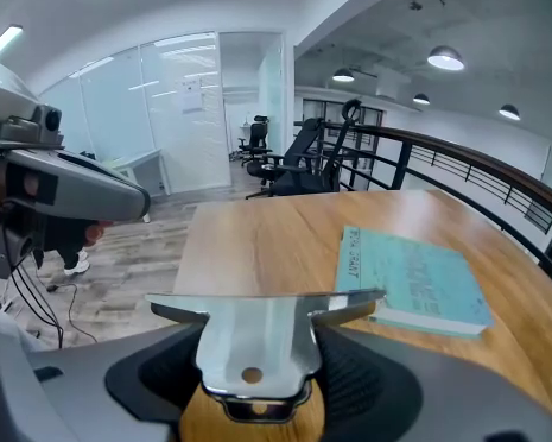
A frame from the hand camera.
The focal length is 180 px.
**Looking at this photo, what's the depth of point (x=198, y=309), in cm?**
8.4 cm.

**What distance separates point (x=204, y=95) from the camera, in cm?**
214.2 cm.

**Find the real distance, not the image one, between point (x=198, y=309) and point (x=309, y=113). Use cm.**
630.9 cm.

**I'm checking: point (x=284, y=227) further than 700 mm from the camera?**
No.

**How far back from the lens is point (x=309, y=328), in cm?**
8.1 cm.

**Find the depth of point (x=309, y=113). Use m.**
5.260 m.

